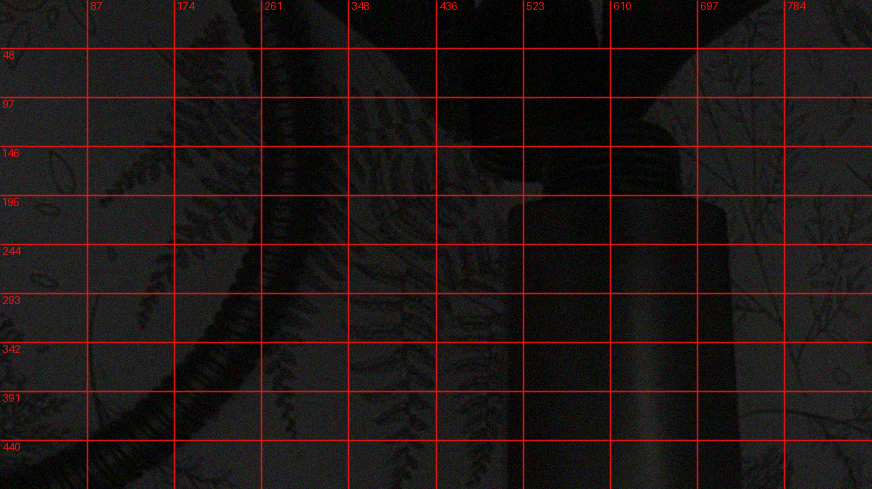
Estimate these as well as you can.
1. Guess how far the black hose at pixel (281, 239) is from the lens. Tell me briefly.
The black hose at pixel (281, 239) sits about 20.2 centimetres away.
